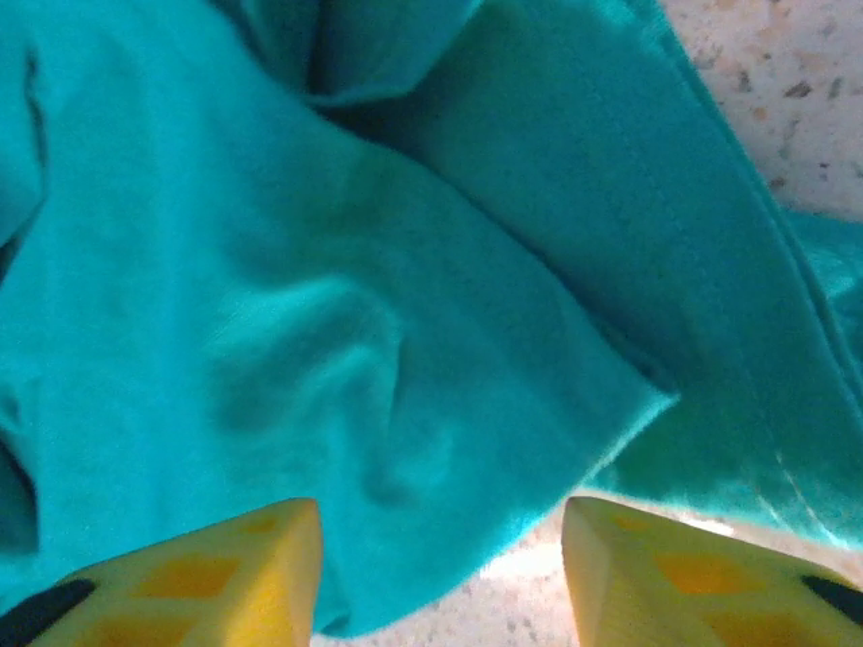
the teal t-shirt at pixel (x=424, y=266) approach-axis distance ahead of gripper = 2.4cm
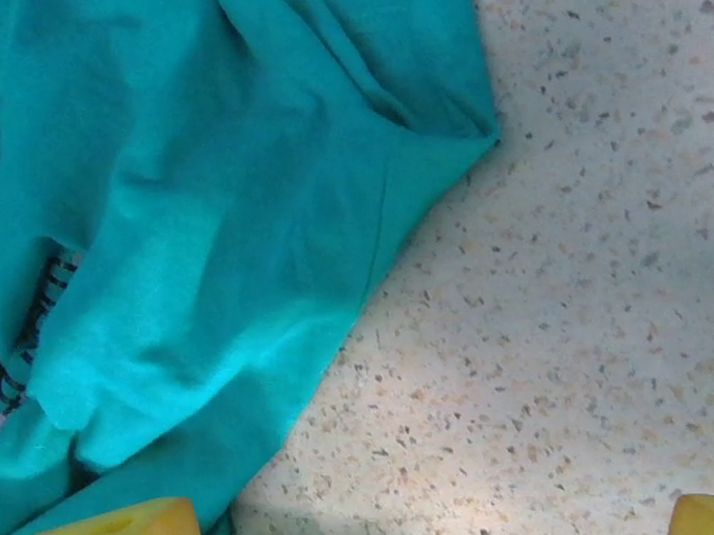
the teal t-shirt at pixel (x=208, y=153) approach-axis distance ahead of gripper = 9.9cm
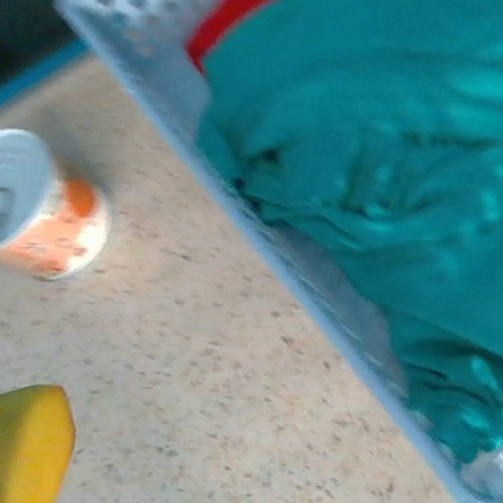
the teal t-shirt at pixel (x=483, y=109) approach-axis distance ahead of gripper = 18.4cm
